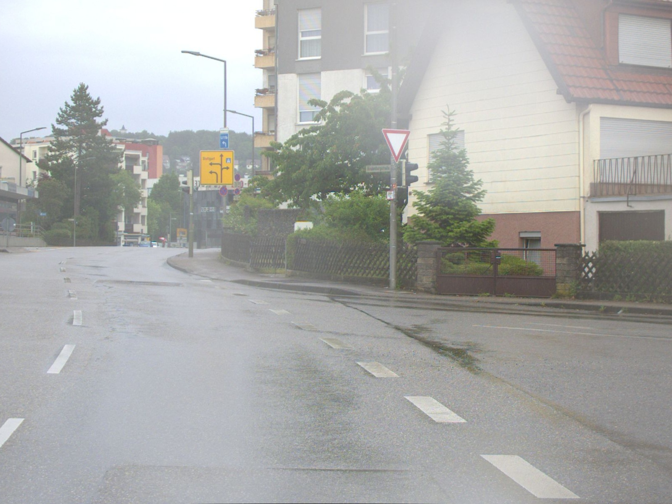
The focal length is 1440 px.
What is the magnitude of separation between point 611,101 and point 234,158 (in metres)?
31.5

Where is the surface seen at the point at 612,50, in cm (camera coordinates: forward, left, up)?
(3395, -651, 471)

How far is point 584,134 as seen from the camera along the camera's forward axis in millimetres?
32897

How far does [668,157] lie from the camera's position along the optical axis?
3364 centimetres

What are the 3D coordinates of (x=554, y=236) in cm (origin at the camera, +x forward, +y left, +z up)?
(3384, -512, 37)

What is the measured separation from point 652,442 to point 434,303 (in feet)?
54.8

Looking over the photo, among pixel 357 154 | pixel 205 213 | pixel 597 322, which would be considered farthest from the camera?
pixel 205 213

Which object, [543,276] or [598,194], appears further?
[598,194]

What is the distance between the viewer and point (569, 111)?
3348 centimetres

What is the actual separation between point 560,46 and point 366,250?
21.1 ft

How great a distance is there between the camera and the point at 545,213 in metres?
34.1

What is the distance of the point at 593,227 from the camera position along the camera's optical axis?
3274 cm

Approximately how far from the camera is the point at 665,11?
113ft

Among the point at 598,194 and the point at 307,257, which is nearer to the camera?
the point at 598,194

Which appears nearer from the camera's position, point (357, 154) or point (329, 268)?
point (329, 268)

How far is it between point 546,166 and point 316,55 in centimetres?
3195

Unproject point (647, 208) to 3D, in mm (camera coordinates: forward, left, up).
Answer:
(31367, -6748, 947)

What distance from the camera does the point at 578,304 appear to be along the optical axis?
2687 centimetres

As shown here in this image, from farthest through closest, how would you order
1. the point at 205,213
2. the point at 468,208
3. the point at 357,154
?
the point at 205,213
the point at 357,154
the point at 468,208

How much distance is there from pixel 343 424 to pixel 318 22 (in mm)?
54940

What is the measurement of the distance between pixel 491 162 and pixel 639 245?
7.74 metres

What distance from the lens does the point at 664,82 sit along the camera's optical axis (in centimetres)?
3398

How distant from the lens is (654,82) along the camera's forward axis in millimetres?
33818
